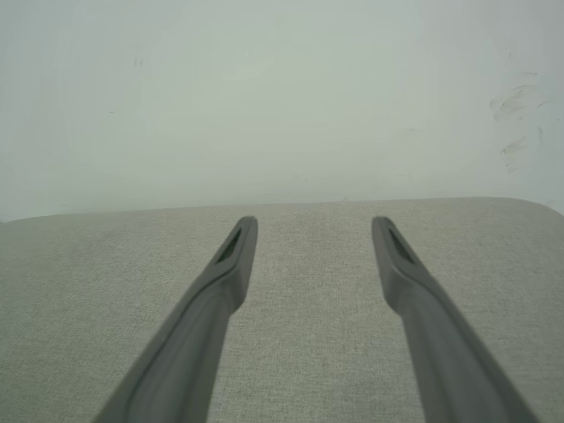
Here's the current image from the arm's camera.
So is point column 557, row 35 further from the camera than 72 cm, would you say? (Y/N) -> N
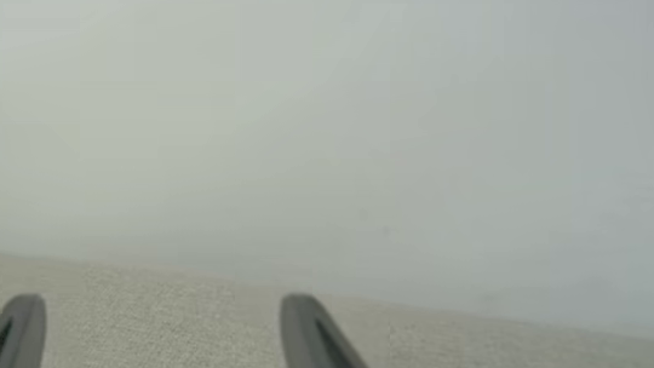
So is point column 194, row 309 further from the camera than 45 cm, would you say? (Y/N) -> N
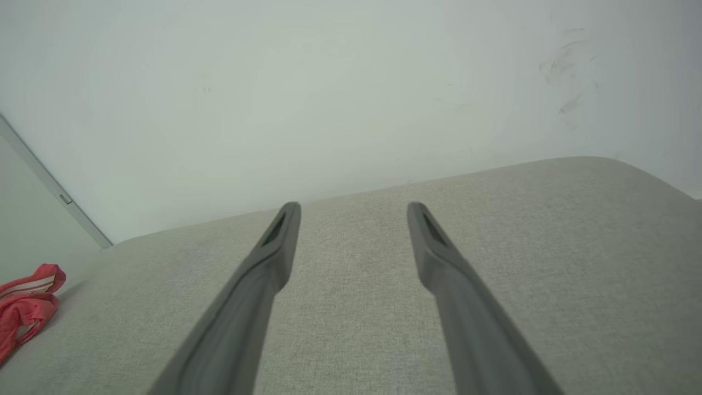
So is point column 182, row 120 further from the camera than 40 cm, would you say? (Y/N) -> Y
